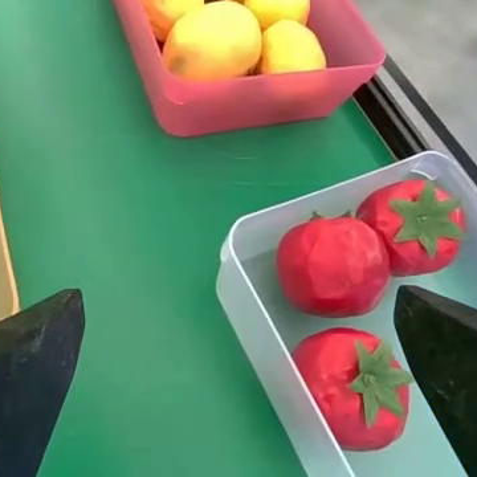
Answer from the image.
### The pink basket at column 198, row 107 — how much sideways and how much up or down to line up?
[A] left: 0.7 cm, then up: 3.5 cm
[B] left: 0.7 cm, then down: 3.5 cm
[A]

### How far forward must the end effector still travel before its fingertips draw even with the pink basket at column 198, row 107?
[A] 207.5 cm
[B] 99.3 cm
[C] 22.7 cm
[D] 47.5 cm
[C]

